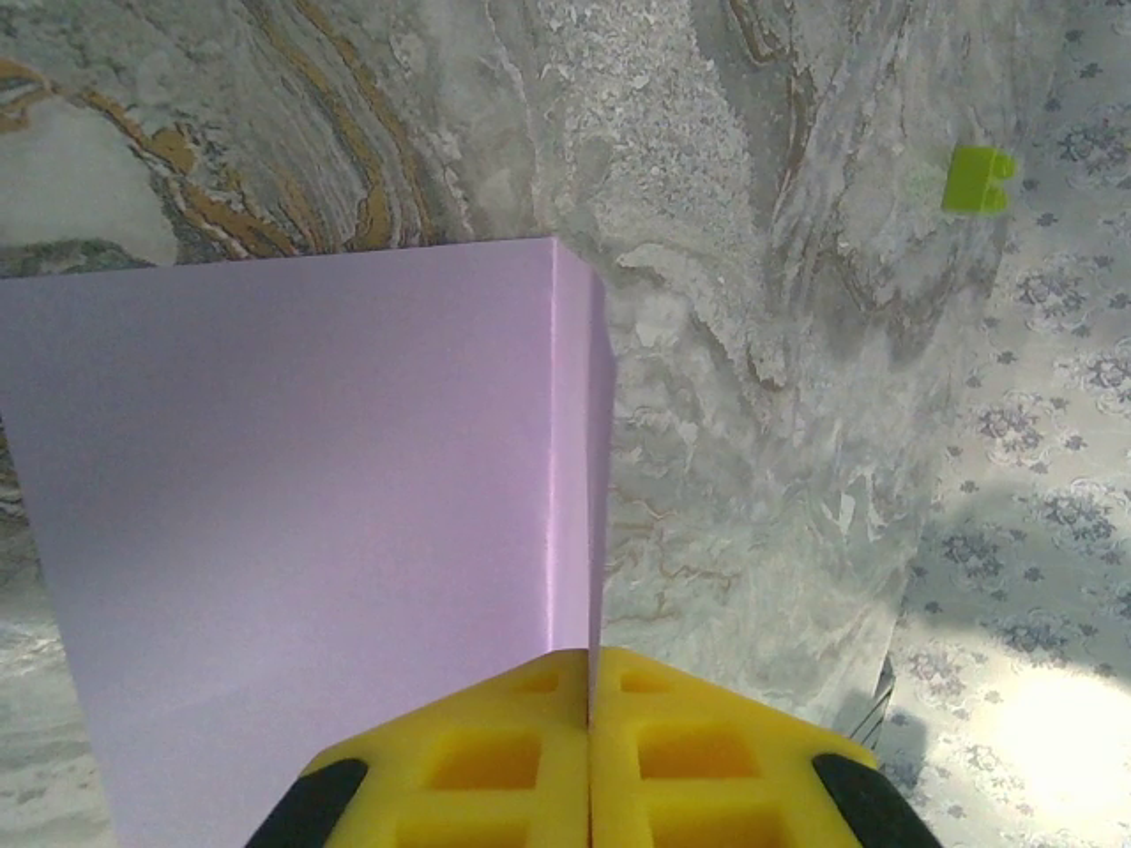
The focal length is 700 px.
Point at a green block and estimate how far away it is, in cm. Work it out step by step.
Pixel: (976, 179)
Opposite edges: (973, 214), (987, 148)
Size in the image = √((987 - 973)² + (214 - 148)²) = 67 px
Actual size ≈ 3.3 cm
Depth = focal length · actual size / size in the image = 700 · 3.3 / 67 = 34.5 cm
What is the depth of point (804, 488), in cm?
31.2
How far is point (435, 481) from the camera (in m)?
0.14
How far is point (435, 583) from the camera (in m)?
0.15
